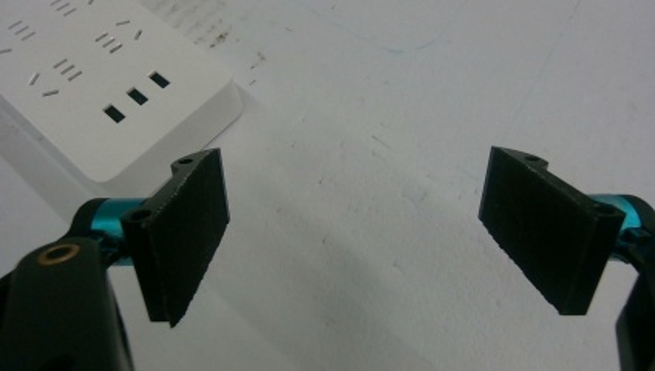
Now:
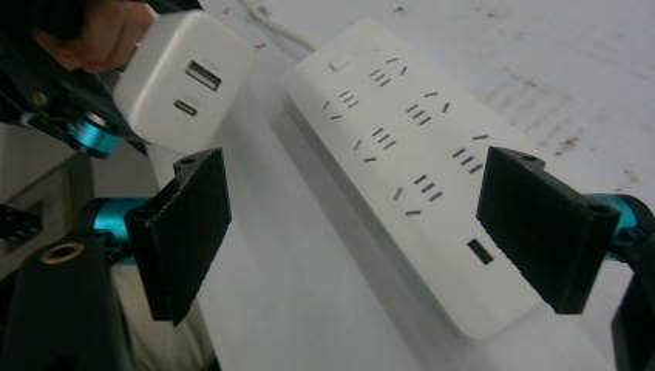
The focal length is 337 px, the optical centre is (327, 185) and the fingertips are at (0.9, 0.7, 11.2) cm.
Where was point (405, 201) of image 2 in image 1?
[42, 84]
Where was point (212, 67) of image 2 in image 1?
out of view
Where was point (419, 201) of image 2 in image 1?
[57, 82]
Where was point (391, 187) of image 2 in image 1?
[28, 74]
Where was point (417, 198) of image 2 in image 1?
[56, 80]
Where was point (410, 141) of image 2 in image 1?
[51, 31]
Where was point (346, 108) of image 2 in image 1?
out of view
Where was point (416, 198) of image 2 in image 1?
[54, 80]
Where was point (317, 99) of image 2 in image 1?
out of view
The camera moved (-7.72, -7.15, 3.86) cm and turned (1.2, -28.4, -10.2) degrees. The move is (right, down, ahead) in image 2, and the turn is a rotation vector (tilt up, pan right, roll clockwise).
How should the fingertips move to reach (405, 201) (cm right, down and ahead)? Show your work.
Same point in image 1: (42, 84)
Lens distortion: small
Without the rotation = (42, 84) rotated by (-1.2, 28.4, 10.2) degrees = (272, 87)
Parallax in x = 272 - 405 = -133 px
Pixels from centre = 272 - 327 = -55 px
Depth = (focal length · move right - pixels from centre · move ahead) / parallax = (337 · (-7.72) - (-55) · 3.86) / (-133) = (-2601.64 - (-212.3)) / (-133) = -2389.34 / (-133) = 18.0 cm
Right of the camera = (x - centre x) · depth / focal length = (405 - 327) · 18.0 / 337 = 4.2 cm
Down from the camera = (y - centre y) · depth / focal length = (201 - 185) · 18.0 / 337 = 0.9 cm
Offset = (right, down, depth) - fingertips = (4.2, 0.9, 18.0) - (0.9, 0.7, 11.2) = (3.3, 0.2, 6.8) cm
Between the fingers? no
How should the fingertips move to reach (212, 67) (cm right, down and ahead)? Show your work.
Same point in image 1: out of view, so can't triangulate
Depth ≈ 14.8 cm
Right of the camera = (x - centre x) · depth / focal length = (212 - 327) · 14.8 / 337 = -5.1 cm
Down from the camera = (y - centre y) · depth / focal length = (67 - 185) · 14.8 / 337 = -5.2 cm
Offset = (right, down, depth) - fingertips = (-5.1, -5.2, 14.8) - (0.9, 0.7, 11.2) = (-6.0, -5.9, 3.6) cm
Between the fingers? no
